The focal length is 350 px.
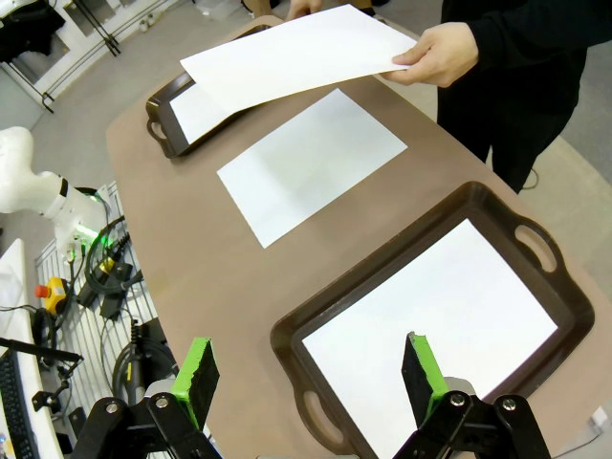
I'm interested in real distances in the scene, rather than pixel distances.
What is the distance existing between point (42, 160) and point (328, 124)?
3306 millimetres

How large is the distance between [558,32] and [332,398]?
59.9cm

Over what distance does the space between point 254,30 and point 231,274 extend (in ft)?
2.189

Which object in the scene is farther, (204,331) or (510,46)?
(204,331)

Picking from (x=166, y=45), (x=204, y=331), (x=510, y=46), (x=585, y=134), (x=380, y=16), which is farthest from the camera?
(x=166, y=45)

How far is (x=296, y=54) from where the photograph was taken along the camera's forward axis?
0.414m

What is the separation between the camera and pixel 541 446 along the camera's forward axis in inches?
2.52

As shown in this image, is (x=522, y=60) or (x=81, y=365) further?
(x=81, y=365)

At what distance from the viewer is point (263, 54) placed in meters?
0.419

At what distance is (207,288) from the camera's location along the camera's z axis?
557mm

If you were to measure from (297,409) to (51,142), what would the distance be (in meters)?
3.565

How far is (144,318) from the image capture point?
2.404 feet

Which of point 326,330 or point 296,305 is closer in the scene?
point 326,330

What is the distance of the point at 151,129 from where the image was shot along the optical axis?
0.729 meters

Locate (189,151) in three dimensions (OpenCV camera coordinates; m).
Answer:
(-0.250, -0.184, 0.693)

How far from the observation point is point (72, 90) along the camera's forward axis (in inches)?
118.81

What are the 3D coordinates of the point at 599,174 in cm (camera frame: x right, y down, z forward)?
(145.3, -31.8, 126.0)

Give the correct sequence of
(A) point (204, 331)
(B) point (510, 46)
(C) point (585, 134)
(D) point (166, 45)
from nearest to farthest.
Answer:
(B) point (510, 46) → (A) point (204, 331) → (C) point (585, 134) → (D) point (166, 45)

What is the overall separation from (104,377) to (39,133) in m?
3.613

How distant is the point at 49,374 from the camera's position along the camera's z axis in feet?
2.423

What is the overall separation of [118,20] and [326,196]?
3919 millimetres

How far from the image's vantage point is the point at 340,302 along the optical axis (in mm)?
479

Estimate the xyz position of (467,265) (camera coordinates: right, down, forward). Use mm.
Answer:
(224, 38, 451)
